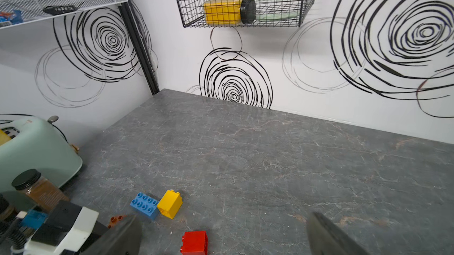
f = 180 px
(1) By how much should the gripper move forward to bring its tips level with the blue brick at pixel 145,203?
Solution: Roughly 21.1 centimeters.
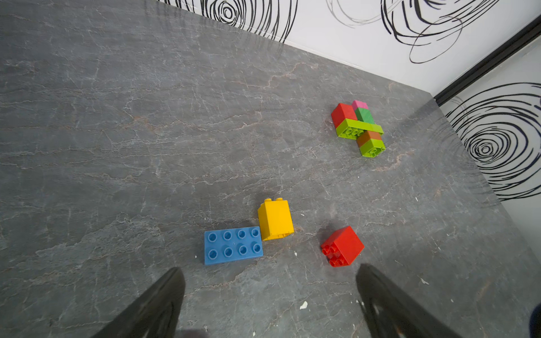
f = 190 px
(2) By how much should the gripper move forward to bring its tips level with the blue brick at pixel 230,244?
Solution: Roughly 8.9 centimeters.
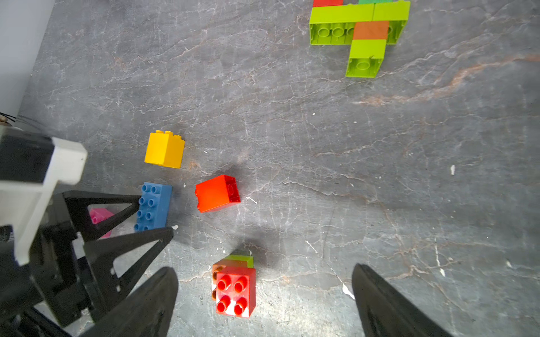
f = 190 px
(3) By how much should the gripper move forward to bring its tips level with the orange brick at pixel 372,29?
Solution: Roughly 16.7 centimeters.
